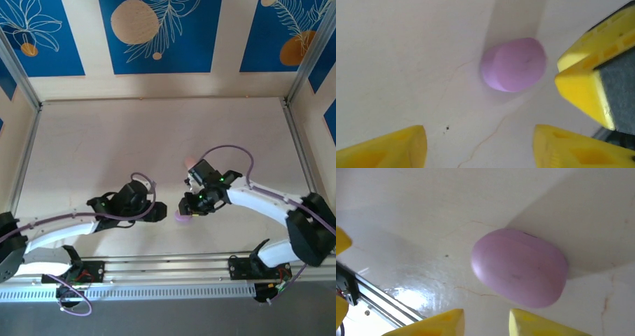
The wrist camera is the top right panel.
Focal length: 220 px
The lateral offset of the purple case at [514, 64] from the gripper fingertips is 3 centimetres right.
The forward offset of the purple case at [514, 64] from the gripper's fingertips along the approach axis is 9 centimetres.
